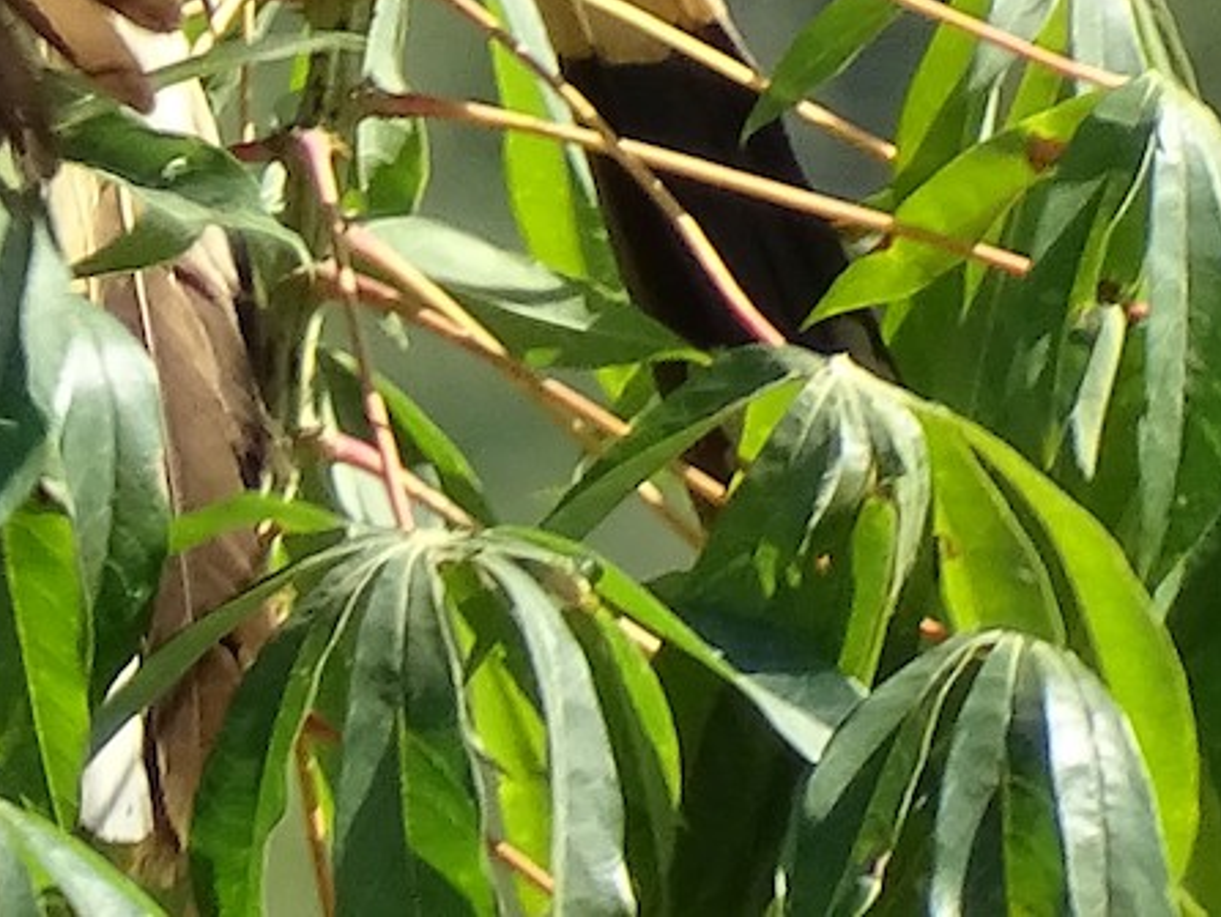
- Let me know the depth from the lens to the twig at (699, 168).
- about 1.23 meters
